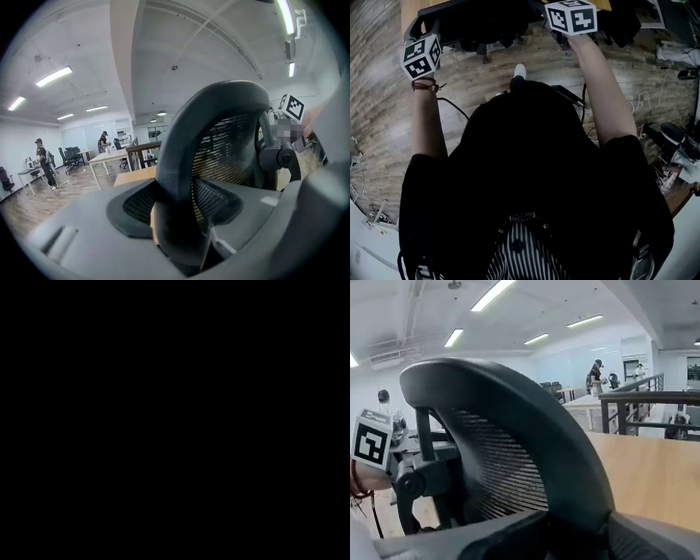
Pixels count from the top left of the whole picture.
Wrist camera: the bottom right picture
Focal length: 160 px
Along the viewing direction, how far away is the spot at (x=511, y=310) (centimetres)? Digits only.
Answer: 444.1
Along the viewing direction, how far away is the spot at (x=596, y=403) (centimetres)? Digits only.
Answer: 215.5
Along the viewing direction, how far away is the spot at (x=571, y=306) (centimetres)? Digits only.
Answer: 424.6
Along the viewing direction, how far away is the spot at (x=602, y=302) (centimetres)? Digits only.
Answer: 382.9
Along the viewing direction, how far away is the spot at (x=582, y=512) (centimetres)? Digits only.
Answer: 8.6
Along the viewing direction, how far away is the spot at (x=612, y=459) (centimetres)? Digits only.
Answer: 67.4
